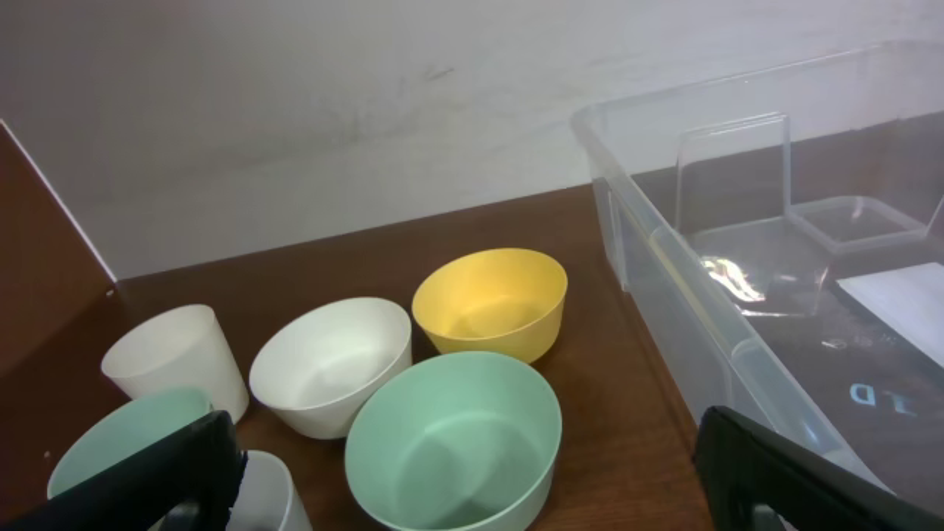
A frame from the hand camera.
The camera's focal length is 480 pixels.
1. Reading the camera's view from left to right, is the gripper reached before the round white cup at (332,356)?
no
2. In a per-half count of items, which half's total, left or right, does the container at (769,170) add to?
right
